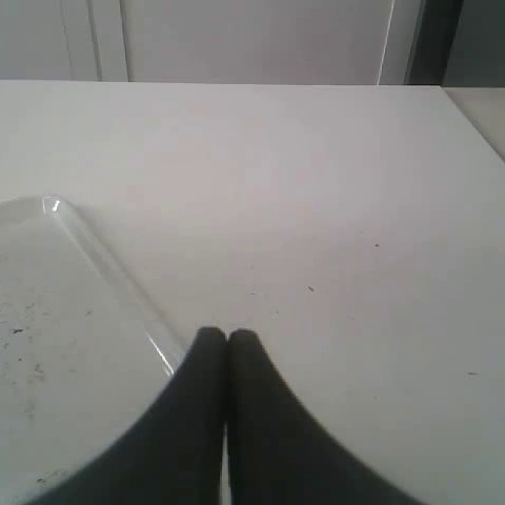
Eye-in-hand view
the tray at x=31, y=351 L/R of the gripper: left
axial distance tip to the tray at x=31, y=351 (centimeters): 17.2
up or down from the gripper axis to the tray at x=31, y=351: down
